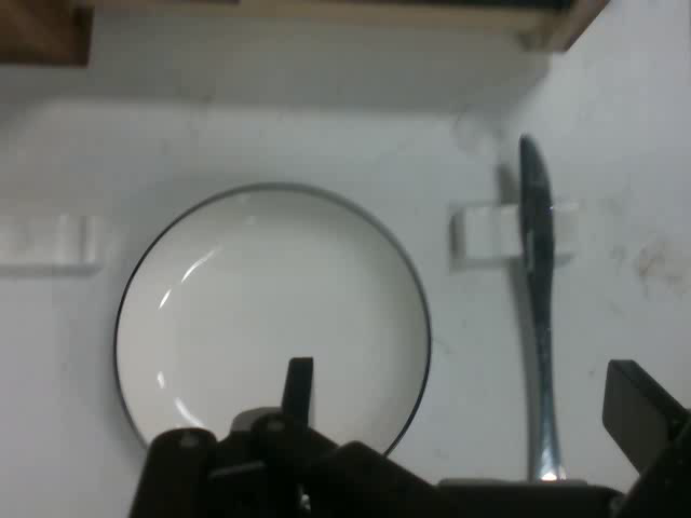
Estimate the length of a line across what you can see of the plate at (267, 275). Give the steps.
Physical size: about 18.5 cm
Opposite edges: (120, 310), (427, 322)
Apparent size = sqrt((427 - 120)^2 + (322 - 310)^2) = 307 px
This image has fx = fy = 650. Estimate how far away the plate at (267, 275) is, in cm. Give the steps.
Distance = focal length * physical size / apparent size = 650 * 18.5 / 307 = 39.2 cm
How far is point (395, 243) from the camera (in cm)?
39.9
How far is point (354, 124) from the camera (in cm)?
43.2
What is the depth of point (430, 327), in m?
0.391
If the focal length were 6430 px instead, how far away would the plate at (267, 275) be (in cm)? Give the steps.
Distance = focal length * physical size / apparent size = 6430 * 18.5 / 307 = 387.5 cm
